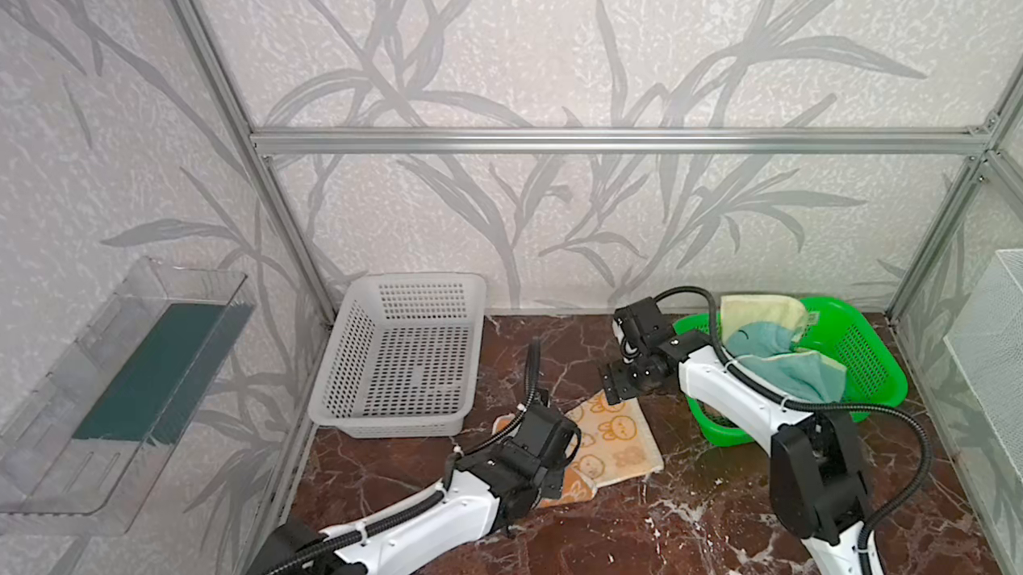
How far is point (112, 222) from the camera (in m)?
0.716
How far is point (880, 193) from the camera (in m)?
1.079
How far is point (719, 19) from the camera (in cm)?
85.4
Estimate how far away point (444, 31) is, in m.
0.860
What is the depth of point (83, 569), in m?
0.674
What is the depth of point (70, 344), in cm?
65.8
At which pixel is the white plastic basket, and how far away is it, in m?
(403, 360), 1.156 m
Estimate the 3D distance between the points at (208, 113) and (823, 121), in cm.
95.8
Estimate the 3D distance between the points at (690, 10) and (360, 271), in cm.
76.7
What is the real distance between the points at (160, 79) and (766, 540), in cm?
108.5
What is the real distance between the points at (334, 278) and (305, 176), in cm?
22.9
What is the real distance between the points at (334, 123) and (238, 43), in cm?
15.8
